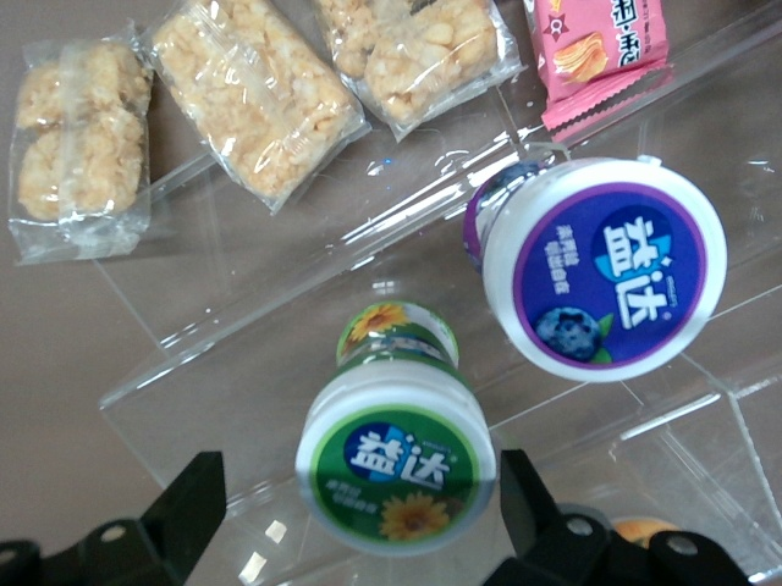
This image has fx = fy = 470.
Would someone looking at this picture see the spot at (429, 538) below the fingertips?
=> Yes
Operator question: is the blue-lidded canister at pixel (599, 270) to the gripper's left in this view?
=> No
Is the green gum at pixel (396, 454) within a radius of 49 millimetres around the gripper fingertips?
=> Yes
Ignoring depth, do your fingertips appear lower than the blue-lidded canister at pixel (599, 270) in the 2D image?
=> Yes
